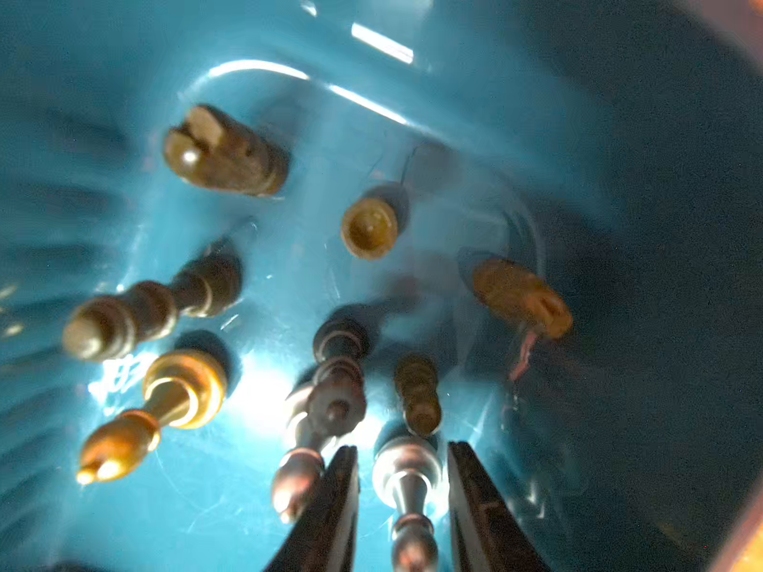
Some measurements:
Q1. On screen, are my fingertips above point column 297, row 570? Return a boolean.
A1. True

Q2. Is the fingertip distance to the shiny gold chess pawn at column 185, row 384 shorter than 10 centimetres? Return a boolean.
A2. True

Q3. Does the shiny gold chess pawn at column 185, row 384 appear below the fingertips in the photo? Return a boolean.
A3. False

